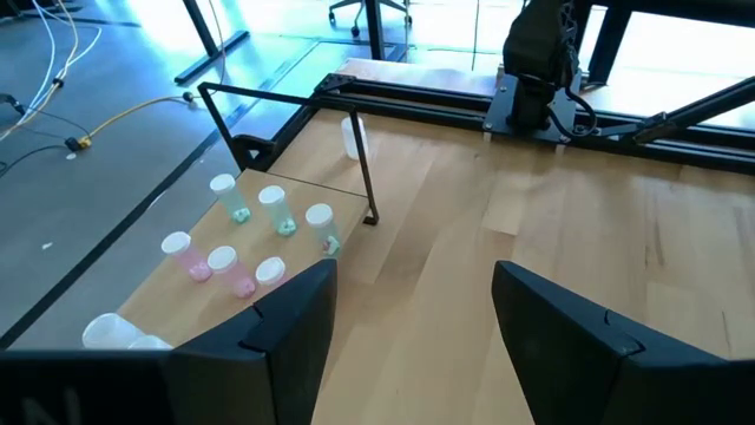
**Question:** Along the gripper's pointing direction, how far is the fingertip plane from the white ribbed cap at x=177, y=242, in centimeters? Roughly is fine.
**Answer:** 25cm

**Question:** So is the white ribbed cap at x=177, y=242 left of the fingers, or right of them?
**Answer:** Left

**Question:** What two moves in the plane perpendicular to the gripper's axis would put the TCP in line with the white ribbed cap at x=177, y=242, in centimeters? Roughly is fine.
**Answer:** Left by 22cm and down by 10cm

